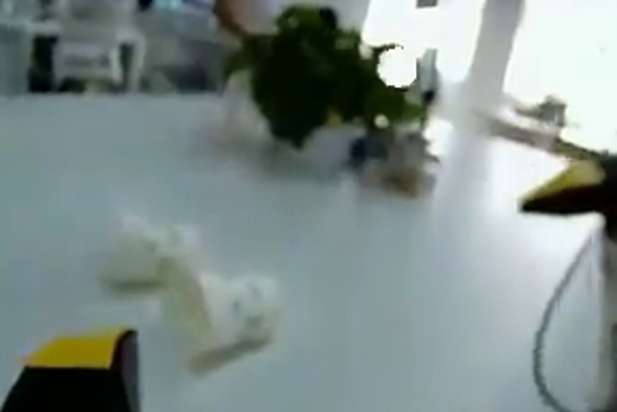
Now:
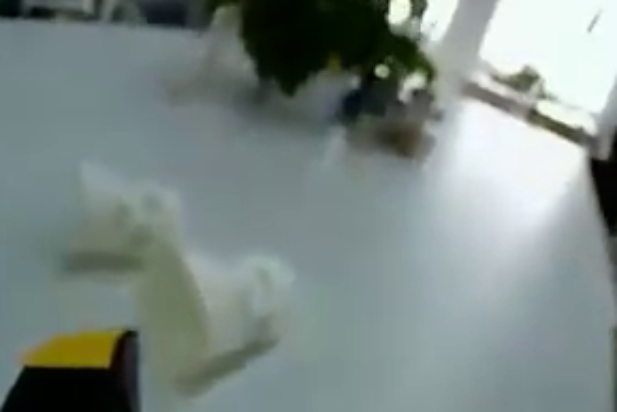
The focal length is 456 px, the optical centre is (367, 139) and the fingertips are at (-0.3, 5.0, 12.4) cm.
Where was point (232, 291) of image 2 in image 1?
[228, 299]
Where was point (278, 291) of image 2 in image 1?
[267, 297]
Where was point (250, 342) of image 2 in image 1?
[245, 340]
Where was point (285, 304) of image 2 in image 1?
[273, 307]
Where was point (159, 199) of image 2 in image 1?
[179, 235]
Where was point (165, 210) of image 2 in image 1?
[185, 243]
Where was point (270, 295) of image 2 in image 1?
[259, 300]
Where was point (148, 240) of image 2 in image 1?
[170, 271]
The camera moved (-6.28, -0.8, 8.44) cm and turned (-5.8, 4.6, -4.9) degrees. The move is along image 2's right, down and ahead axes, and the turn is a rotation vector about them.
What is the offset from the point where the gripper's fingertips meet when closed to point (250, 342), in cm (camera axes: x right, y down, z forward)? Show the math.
In image 1: (245, 340)
Lens distortion: noticeable, but triangulation still works here
Corrected for the turn = (245, 340) rotated by (5.8, -4.6, 4.9) degrees = (195, 279)
Disparity in y = 279 - 342 = -63 px
Pixels from centre = 279 - 139 = 140 px
Depth = (focal length * move down - pixels from centre * move ahead) / disparity = (456 * (-0.8) - 140 * 8.44) / (-63) = (-364.8 - 1181.6) / (-63) = -1546.4 / (-63) = 24.5 cm
Right of the camera ≈ -6.9 cm
Down from the camera ≈ 12.0 cm
From the fingertips = (right, down, depth) - fingertips = (-6.9, 12.0, 24.5) - (-0.3, 5.0, 12.4) = (-6.6, 7.0, 12.1) cm
Between the fingers? no
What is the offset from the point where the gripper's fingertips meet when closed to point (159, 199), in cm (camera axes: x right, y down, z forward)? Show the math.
In image 1: (179, 235)
Lens distortion: too large to triangulate
Estimated depth ≈ 28.9 cm
Right of the camera ≈ -14.4 cm
Down from the camera ≈ 4.1 cm
From the fingertips = (right, down, depth) - fingertips = (-14.4, 4.1, 28.9) - (-0.3, 5.0, 12.4) = (-14.1, -0.9, 16.5) cm
Between the fingers? no
